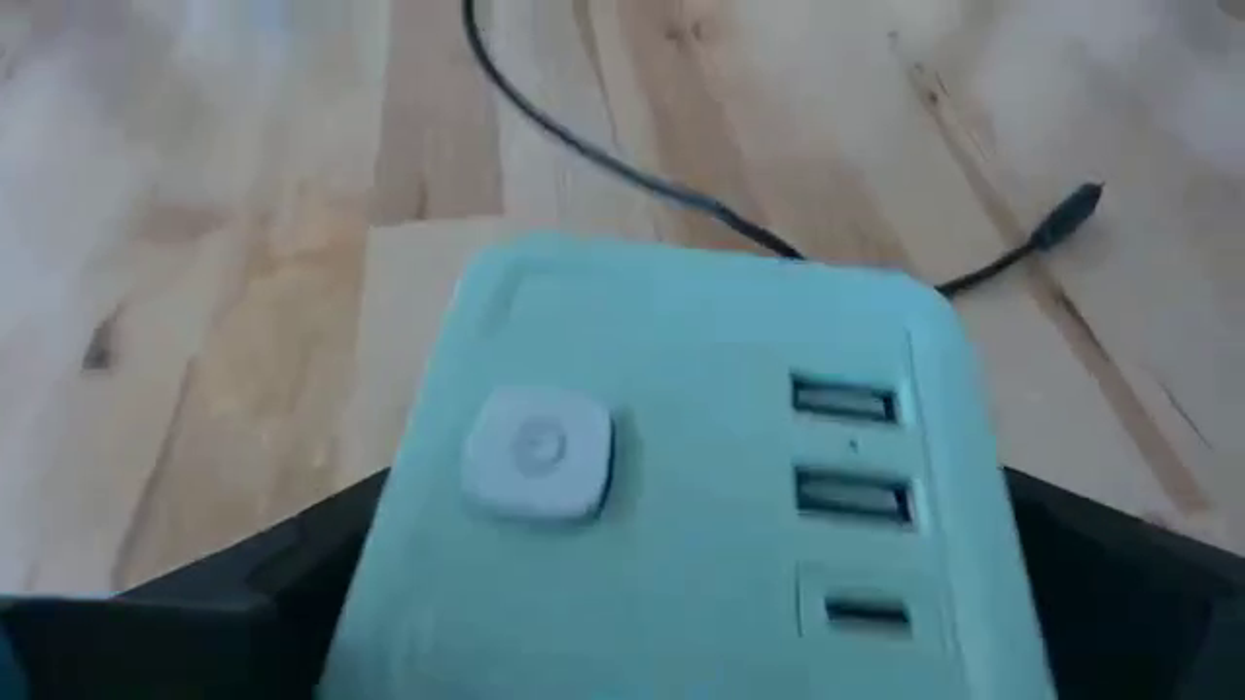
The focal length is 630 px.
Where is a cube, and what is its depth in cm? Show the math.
Location: (679, 525)
Endpoints: (393, 466), (998, 466)
Size in the image = 998 - 393 = 605 px
Actual size ≈ 6.5 cm
Distance from the camera = focal length × actual size / size in the image = 630 × 6.5 / 605 = 6.8 cm
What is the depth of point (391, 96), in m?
0.238
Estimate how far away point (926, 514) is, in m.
0.064
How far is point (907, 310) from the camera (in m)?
0.079
